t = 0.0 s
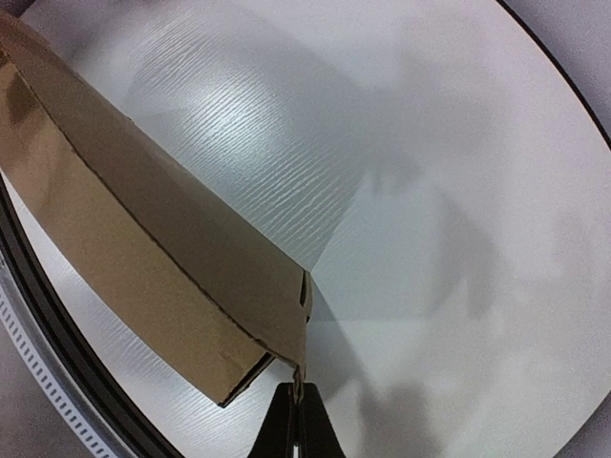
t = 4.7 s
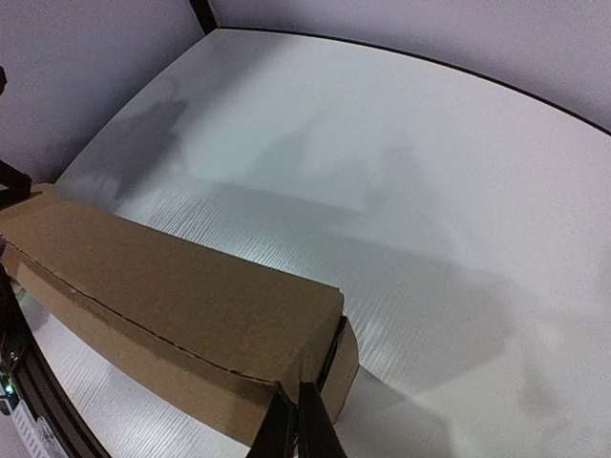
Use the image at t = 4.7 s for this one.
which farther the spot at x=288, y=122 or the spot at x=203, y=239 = The spot at x=288, y=122.
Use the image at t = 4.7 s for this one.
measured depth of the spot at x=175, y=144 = 47 cm.
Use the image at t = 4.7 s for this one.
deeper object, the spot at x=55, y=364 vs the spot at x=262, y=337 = The spot at x=55, y=364.
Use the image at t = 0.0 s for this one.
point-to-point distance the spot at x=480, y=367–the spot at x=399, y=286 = 14 cm.
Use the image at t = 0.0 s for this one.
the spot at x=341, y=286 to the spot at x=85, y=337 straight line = 30 cm.
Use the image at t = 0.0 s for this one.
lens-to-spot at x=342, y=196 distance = 31 cm.
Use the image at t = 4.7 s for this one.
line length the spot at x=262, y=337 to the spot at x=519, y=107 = 46 cm.
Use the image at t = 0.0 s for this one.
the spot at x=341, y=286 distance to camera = 31 cm.
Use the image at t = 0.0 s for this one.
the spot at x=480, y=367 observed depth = 30 cm.
